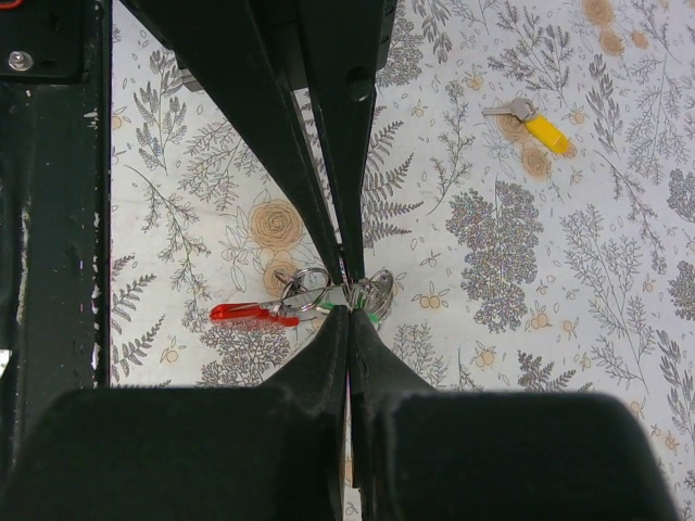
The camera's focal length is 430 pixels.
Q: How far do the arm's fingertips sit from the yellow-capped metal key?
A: ~32.4 cm
